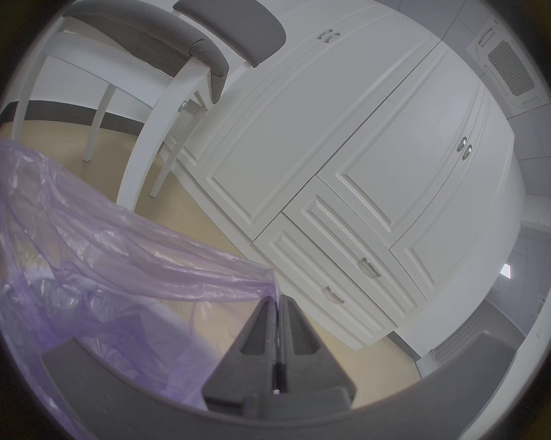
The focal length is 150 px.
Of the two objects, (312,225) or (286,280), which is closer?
(312,225)

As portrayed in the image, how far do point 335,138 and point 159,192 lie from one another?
2.401ft

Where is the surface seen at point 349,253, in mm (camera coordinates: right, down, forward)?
(274, 123, 510)

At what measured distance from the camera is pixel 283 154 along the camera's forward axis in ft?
1.734

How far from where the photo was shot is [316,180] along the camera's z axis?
1.666 ft

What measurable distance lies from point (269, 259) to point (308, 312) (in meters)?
0.309

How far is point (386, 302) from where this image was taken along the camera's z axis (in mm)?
490

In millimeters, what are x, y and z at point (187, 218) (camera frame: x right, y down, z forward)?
(-360, -8, 551)

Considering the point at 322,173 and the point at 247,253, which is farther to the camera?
the point at 247,253

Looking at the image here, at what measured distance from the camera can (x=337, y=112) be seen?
0.454 metres

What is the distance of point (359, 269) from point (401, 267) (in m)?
0.182

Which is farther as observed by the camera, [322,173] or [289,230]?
[289,230]

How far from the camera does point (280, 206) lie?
559mm

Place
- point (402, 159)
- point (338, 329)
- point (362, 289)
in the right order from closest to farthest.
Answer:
point (402, 159), point (362, 289), point (338, 329)

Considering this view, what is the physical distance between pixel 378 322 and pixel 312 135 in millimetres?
850

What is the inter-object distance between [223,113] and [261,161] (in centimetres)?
31.3

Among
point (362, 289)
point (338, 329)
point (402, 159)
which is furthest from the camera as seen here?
point (338, 329)

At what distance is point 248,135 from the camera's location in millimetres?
551

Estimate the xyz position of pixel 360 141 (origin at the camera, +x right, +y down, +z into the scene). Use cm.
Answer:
(30.4, -28.5, 45.1)

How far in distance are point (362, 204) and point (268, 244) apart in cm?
38.9

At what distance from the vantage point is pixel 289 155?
1.716 feet

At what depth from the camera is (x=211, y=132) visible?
0.589 meters

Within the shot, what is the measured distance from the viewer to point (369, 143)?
1.458 ft
